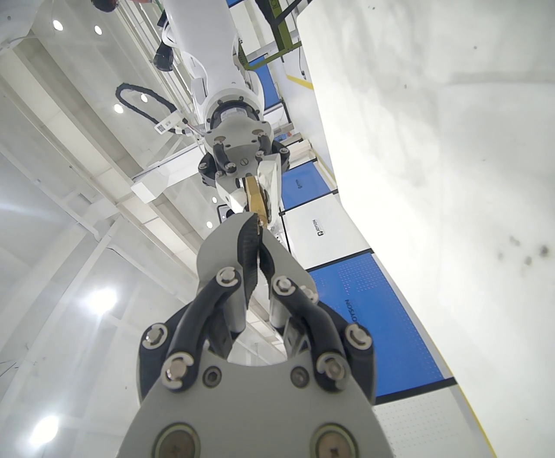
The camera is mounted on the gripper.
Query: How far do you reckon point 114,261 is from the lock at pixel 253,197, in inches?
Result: 149.8 in
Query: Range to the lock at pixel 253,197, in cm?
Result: 15.3 cm
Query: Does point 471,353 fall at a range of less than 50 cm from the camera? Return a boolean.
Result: True
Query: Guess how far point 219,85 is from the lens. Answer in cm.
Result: 26.3 cm
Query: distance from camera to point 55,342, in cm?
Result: 221.9 cm
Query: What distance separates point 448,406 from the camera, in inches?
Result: 53.7 in
